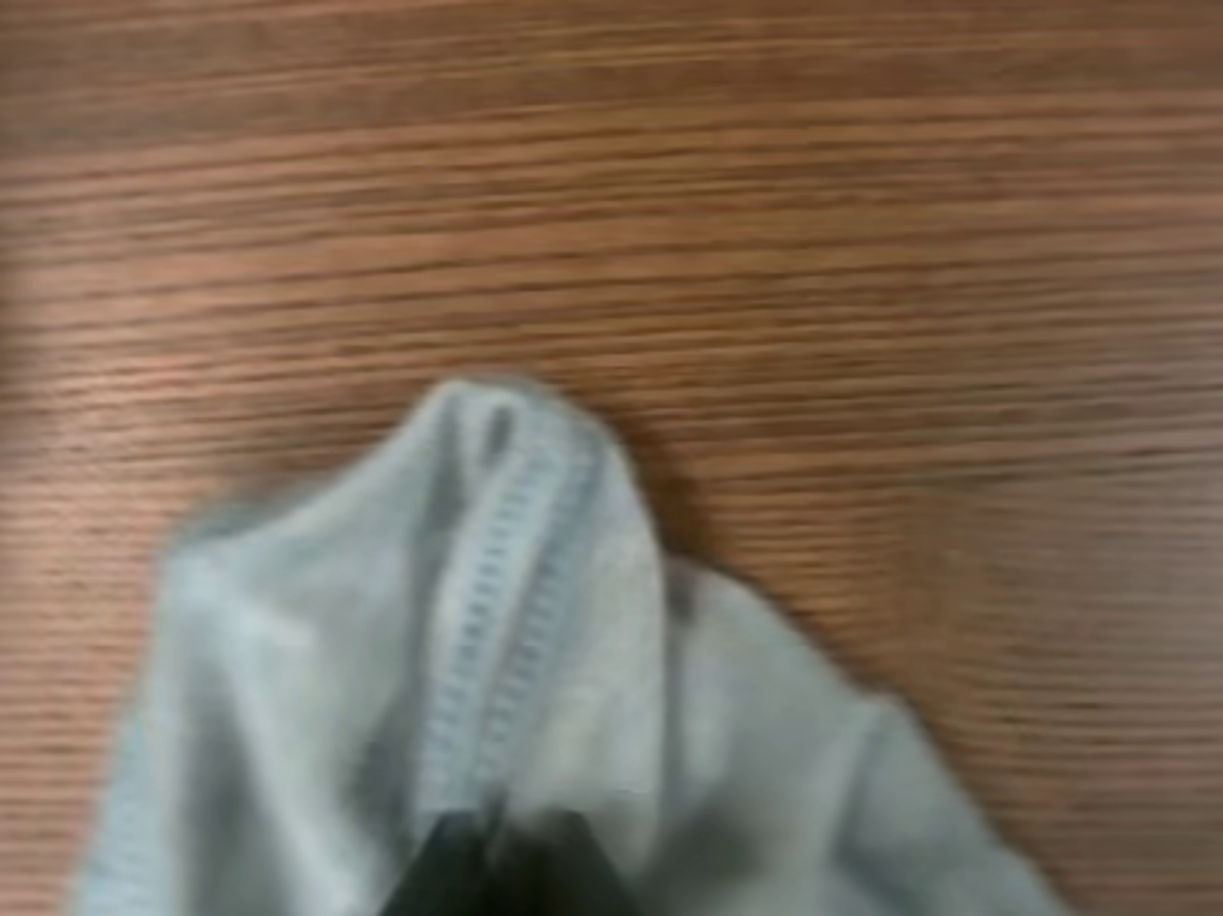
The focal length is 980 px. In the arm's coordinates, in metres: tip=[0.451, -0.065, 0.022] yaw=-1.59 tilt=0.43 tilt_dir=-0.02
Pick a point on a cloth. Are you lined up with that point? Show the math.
Cloth: at (437, 650)
Going straight down, the gripper lands at: (513, 787)
Error right in the image: about -0.009 m
Error up in the image: about 0.017 m
Image right, in the arm's axes = (cos(yaw), sin(yaw)) = (cos(-1.59), sin(-1.59)) = (-0.019, -1.000)
Image up, in the arm's axes = (-sin(yaw), cos(yaw)) = (1.000, -0.019)
Move = error right * image right + error up * image up = -0.009 * (-0.019, -1.000) + 0.017 * (1.000, -0.019) = (0.017, 0.009) m
New position = tip + move = (0.451, -0.065) + (0.017, 0.009) = (0.468, -0.056) m
Length of the move = sqrt(0.017^2 + 0.009^2) = 0.019 m
Lined up (within 0.02 m)? 0.019 < 0.02, so yes
